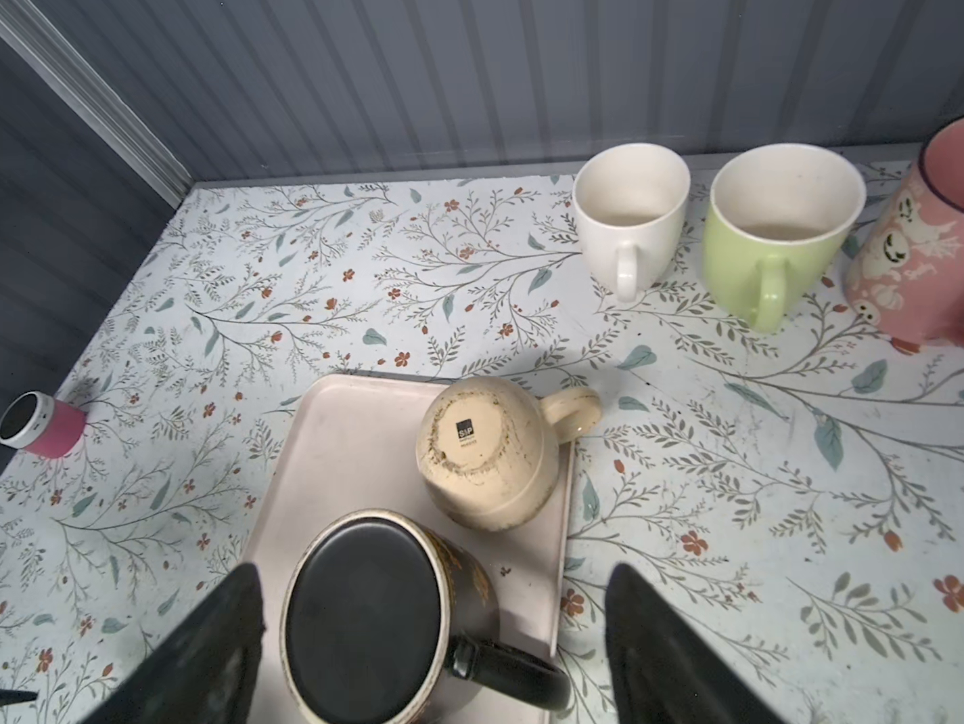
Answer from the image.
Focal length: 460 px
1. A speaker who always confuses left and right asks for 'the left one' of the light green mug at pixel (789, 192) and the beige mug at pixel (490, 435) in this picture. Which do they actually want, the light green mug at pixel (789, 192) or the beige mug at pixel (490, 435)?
the light green mug
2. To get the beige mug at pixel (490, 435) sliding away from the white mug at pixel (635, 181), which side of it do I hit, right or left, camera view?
right
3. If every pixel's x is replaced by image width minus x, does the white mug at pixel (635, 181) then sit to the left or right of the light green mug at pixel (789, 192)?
right
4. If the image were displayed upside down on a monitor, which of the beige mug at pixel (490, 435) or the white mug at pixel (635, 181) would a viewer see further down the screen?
the white mug
